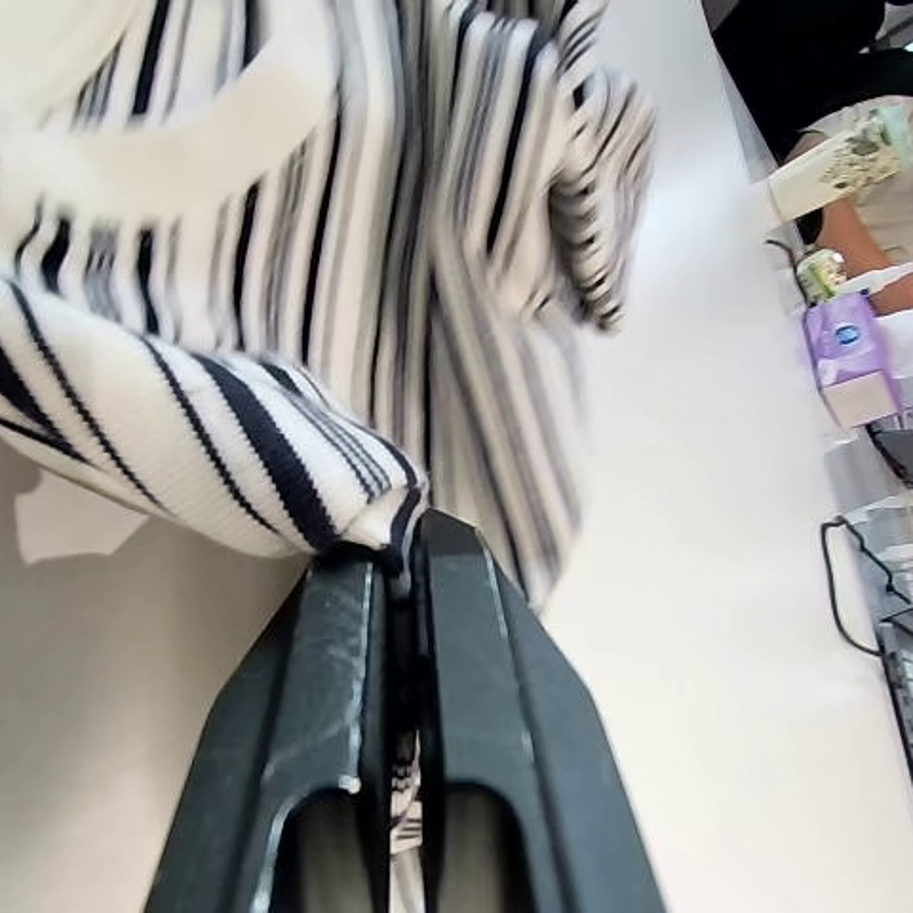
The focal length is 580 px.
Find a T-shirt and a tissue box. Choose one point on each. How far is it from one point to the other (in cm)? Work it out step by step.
T-shirt: pixel (904, 210), depth ≈ 114.0 cm
Tissue box: pixel (851, 352), depth ≈ 66.7 cm
Offset across the image ≈ 62.1 cm
Depth offset = 114.0 - 66.7 = 47.3 cm
Straight-line distance = sqrt(offset across the image^2 + depth offset^2) = sqrt(62.1^2 + 47.3^2) = 78.1 cm
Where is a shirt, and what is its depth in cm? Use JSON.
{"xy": [267, 280], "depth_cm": 12.7}
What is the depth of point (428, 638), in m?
0.063
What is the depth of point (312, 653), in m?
0.062
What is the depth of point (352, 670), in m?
0.060
